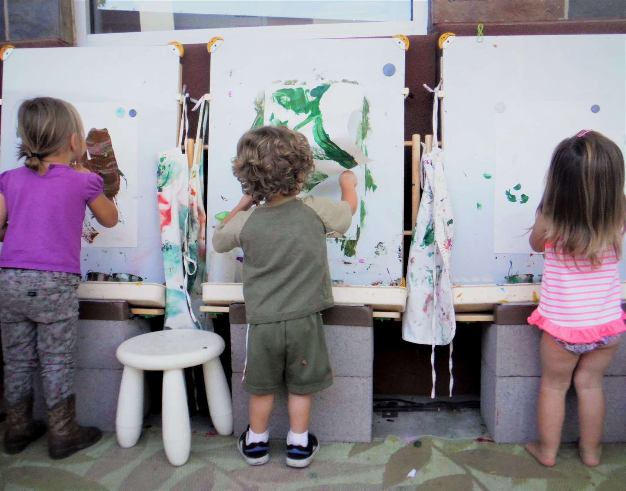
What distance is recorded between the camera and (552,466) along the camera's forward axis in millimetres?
1364

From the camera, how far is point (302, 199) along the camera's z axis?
4.43 feet

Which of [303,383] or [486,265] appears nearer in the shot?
[303,383]

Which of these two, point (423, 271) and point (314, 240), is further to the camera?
point (423, 271)

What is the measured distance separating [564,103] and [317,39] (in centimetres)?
100

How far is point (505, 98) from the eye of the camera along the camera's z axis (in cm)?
170

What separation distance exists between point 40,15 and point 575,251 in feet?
7.98

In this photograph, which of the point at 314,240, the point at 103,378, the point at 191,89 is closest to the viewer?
the point at 314,240

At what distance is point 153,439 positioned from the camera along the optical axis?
61.9 inches

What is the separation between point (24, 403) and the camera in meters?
1.47

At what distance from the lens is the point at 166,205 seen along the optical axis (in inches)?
68.1

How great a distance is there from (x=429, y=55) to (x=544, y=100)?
0.50 m

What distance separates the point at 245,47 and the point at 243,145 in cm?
73

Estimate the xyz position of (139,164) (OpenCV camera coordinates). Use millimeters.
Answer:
(-711, -333, 1806)

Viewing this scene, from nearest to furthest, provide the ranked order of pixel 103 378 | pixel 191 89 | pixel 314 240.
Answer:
pixel 314 240 → pixel 103 378 → pixel 191 89

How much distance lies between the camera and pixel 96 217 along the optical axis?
1.53 meters

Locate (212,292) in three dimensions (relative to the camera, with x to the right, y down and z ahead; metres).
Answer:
(-0.35, 0.17, 1.54)

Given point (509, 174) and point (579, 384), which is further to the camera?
point (509, 174)

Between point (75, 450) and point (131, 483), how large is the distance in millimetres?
300

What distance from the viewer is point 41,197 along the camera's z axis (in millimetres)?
1374

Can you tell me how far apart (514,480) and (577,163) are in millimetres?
945

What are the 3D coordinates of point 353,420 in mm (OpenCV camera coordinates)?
(139, 605, 1521)

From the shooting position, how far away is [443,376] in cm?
189
